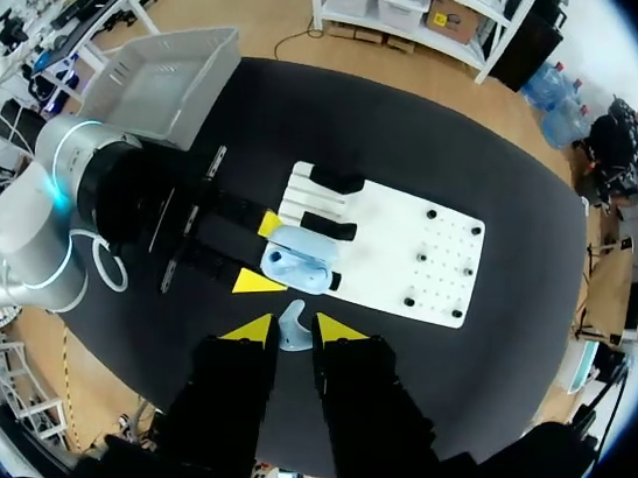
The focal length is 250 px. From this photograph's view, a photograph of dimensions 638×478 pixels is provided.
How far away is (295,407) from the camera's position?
0.30 m

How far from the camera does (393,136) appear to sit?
33.8 cm

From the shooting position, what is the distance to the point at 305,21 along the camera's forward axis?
123.9cm

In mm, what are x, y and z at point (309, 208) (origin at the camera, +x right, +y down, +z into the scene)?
(-12, -40, 319)

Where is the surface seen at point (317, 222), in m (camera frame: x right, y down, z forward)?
(-0.001, -0.020, 0.293)

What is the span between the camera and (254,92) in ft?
1.15

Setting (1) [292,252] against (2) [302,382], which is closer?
(1) [292,252]

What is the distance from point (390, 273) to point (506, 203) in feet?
0.81

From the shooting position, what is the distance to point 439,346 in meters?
0.30

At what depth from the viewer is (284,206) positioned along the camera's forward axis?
1.046 ft

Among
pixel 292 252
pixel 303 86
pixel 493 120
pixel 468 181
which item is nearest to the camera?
pixel 292 252

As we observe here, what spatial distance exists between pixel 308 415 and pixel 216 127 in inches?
18.53

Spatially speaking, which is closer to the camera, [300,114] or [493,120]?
[300,114]

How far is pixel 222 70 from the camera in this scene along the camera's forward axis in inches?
12.51

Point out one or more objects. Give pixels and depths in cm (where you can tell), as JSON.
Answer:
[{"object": "case", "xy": [299, 266], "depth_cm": 16.4}, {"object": "earbud", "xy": [294, 329]}]

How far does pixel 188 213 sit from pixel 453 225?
1.065ft

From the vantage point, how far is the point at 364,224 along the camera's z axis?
12.44 inches

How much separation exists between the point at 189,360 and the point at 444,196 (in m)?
0.46
